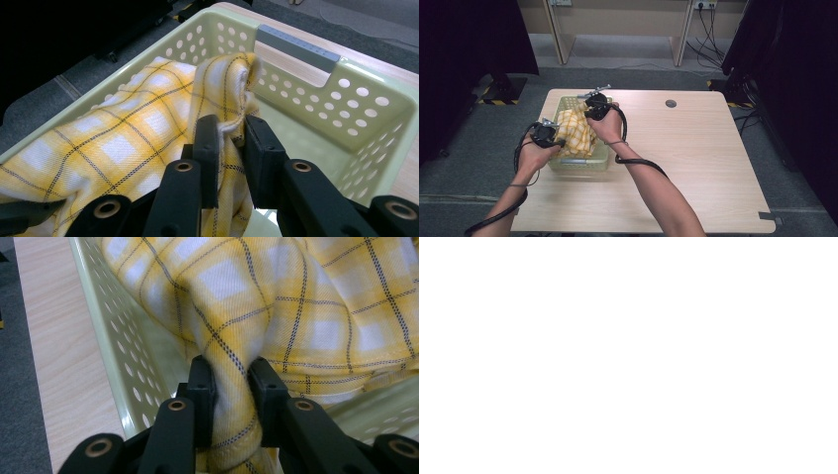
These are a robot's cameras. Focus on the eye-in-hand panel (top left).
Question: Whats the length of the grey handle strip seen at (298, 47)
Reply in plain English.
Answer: Probably 7.6 cm.

